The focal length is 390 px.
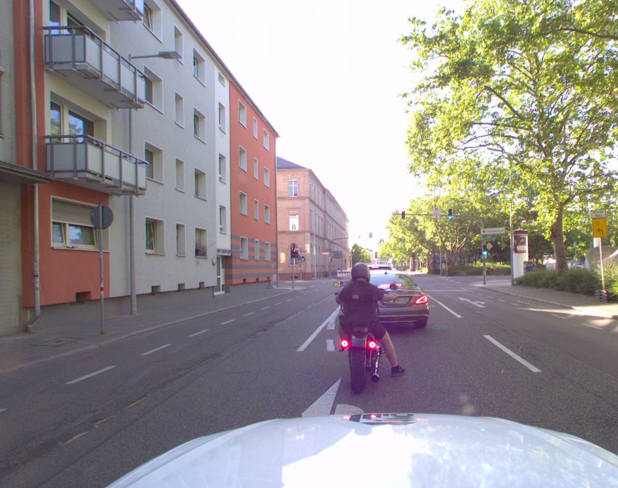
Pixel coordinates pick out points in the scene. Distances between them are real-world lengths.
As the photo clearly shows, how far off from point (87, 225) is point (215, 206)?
8609 millimetres

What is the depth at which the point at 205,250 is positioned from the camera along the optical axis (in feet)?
66.2

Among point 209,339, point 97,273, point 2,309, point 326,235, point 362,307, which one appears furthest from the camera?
point 326,235

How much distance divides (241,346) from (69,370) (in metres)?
2.79

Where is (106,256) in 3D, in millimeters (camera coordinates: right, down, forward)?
(-6066, 425, 13435)

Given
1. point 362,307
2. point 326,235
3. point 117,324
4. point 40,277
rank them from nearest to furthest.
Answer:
point 362,307, point 40,277, point 117,324, point 326,235

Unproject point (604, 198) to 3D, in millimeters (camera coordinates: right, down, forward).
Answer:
(15737, -2439, 18667)

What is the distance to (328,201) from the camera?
6462cm

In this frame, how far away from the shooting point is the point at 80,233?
13545 millimetres

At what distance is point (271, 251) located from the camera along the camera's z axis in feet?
102

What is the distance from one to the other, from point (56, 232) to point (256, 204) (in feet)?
54.6

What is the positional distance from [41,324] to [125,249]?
11.9 feet

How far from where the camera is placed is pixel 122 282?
14078 millimetres

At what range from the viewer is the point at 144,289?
49.9ft

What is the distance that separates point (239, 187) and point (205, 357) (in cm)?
1842

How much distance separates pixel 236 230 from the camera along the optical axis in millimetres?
24277

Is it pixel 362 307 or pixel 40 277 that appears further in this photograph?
pixel 40 277

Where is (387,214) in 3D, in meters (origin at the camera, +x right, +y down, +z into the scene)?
(15.49, -5.57, 73.97)

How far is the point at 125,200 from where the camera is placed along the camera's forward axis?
14.4 meters

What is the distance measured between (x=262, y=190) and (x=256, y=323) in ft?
60.8

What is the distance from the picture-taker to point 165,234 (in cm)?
1684

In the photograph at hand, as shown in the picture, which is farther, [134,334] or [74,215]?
[74,215]

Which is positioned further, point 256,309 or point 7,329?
point 256,309
